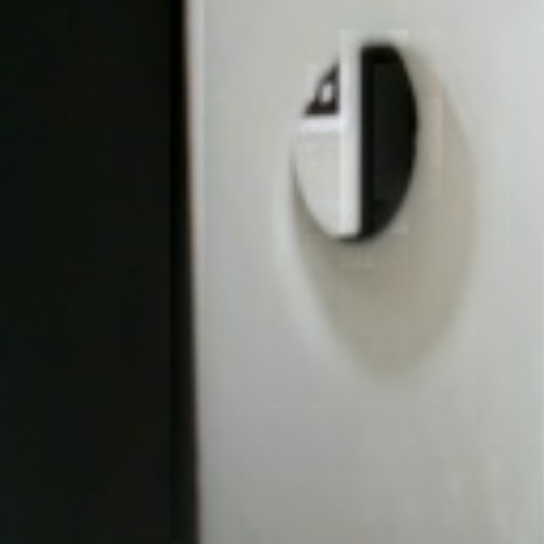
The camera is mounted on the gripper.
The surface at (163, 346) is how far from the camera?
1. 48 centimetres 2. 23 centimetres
2
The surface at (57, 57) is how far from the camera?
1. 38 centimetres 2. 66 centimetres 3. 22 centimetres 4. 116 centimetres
3
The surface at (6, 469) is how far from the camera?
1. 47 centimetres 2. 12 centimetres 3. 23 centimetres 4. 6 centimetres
3
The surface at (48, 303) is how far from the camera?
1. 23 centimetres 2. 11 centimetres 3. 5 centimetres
1
